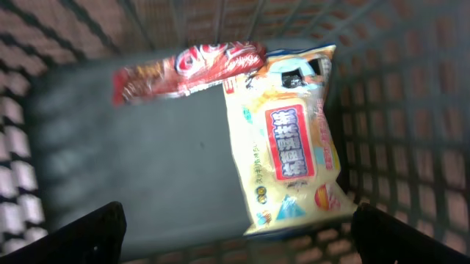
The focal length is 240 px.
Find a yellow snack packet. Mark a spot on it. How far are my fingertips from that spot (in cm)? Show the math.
Where the fingertips would meet: pixel (234, 216), depth ≈ 9.5 cm
Yellow snack packet: pixel (286, 158), depth ≈ 26.4 cm
Forward = object depth − fingertip depth = 26.4 − 9.5 = 16.9 cm
Right of the fingertips ≈ 5.6 cm
Down from the fingertips ≈ -0.5 cm
Distance = √(forward² + right² + down²) = √(16.9² + 5.6² + (-0.5)²) = 17.8 cm
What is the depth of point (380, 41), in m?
0.224
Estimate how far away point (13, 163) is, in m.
0.230
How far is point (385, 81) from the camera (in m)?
0.224
